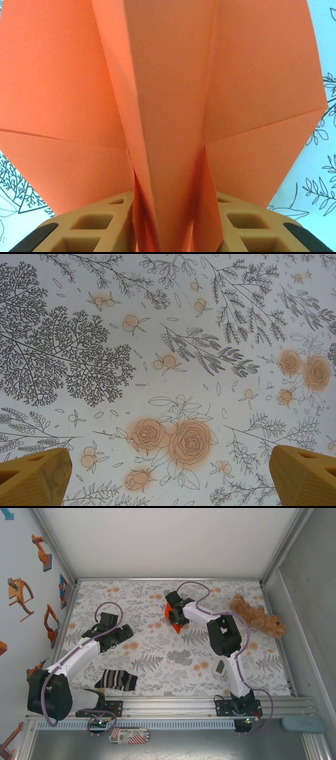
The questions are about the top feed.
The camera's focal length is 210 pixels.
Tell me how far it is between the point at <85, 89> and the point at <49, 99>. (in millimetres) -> The Euclidean distance from the point at <85, 89> to the point at <49, 99> measures 16mm.
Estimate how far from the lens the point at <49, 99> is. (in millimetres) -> The point at <49, 99> lies at roughly 84mm from the camera.
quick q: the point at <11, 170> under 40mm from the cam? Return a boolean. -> false
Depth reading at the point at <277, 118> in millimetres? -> Relative to the camera, the point at <277, 118> sits at a depth of 85mm.
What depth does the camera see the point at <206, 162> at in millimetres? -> In this image, the depth of the point at <206, 162> is roughly 82mm.
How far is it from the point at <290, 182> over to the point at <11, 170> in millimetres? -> Between the point at <290, 182> and the point at <11, 170>, the distance is 130mm.
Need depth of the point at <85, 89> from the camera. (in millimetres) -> The camera sees the point at <85, 89> at a depth of 83mm.
